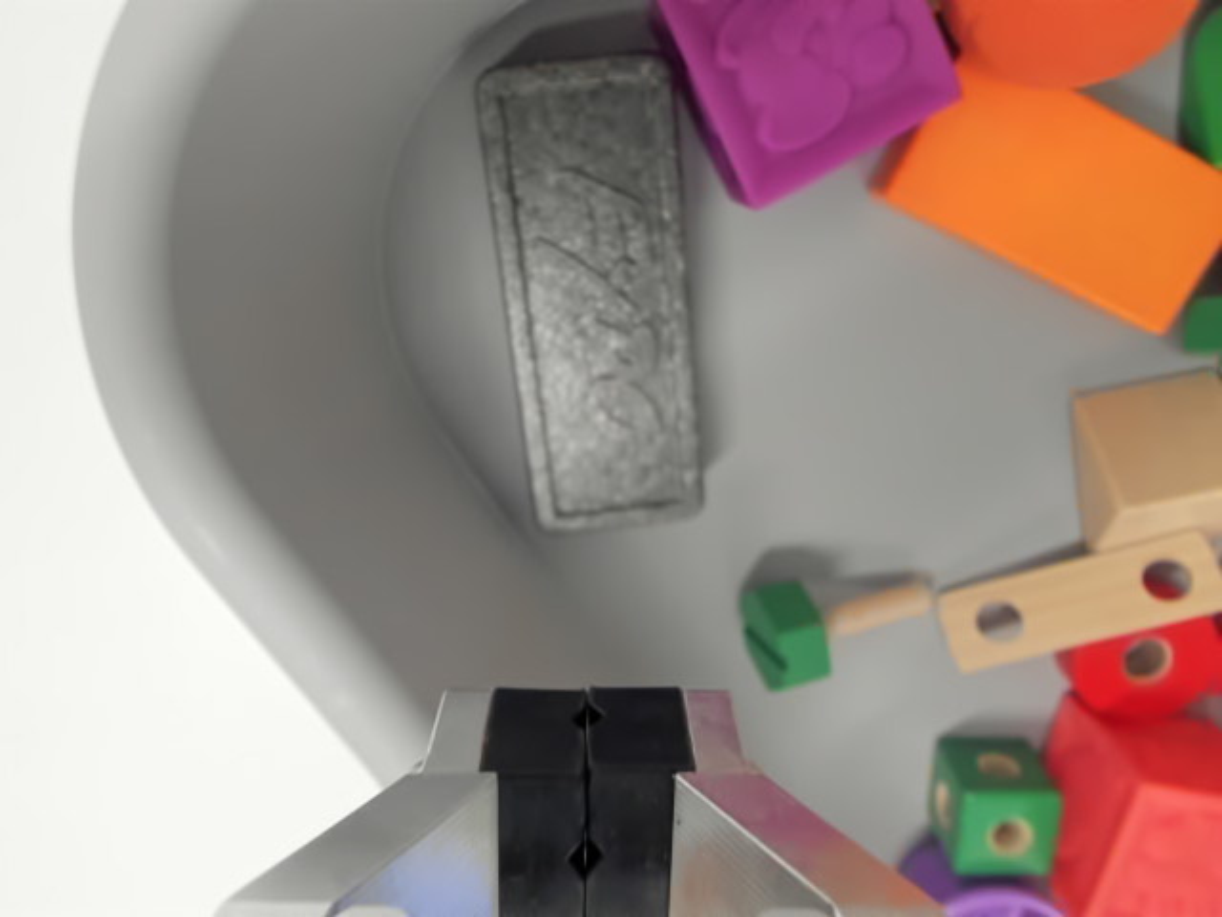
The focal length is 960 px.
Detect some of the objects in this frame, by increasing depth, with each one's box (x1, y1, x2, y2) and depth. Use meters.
1. purple block: [657, 0, 960, 208]; 0.225 m
2. gray metal bar: [479, 55, 703, 531]; 0.253 m
3. orange rectangular block: [876, 65, 1222, 332]; 0.261 m
4. red block: [1044, 695, 1222, 917]; 0.286 m
5. natural wood cube: [1073, 371, 1222, 550]; 0.289 m
6. green cube with holes: [741, 583, 831, 692]; 0.290 m
7. wooden strip with holes: [939, 531, 1222, 672]; 0.305 m
8. green cube with holes: [930, 736, 1062, 877]; 0.308 m
9. red wooden piece with holes: [1058, 617, 1222, 720]; 0.313 m

